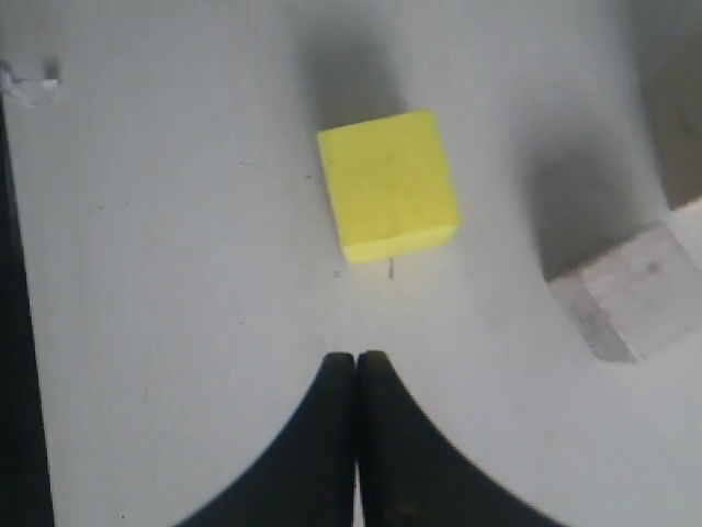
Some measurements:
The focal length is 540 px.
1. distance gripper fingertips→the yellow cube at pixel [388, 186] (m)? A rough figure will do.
0.16
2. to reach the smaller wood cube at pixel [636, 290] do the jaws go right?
yes
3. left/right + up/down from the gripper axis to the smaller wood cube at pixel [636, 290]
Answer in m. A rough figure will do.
right by 0.14, then down by 0.04
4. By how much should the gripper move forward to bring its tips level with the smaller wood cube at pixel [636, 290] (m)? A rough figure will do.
0.14
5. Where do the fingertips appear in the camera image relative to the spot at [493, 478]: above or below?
above
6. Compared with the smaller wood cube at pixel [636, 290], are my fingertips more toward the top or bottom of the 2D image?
bottom
